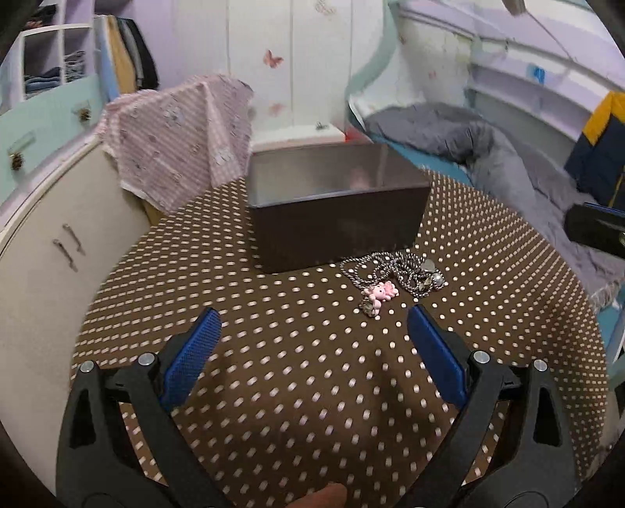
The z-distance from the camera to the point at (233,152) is 0.818 m.
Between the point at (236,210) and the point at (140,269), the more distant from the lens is the point at (236,210).
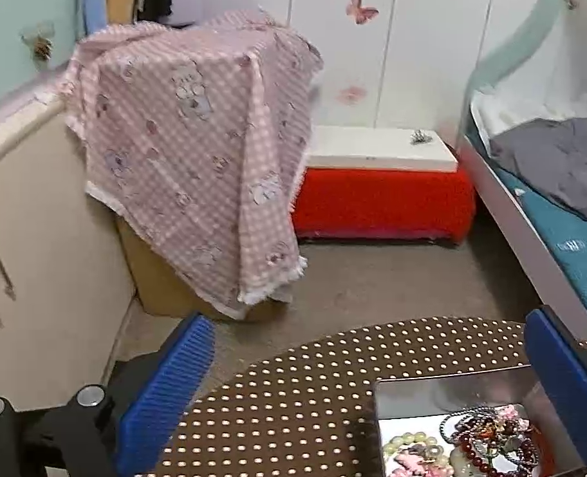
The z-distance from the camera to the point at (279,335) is 1.228 m.
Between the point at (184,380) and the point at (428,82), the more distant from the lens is the point at (428,82).
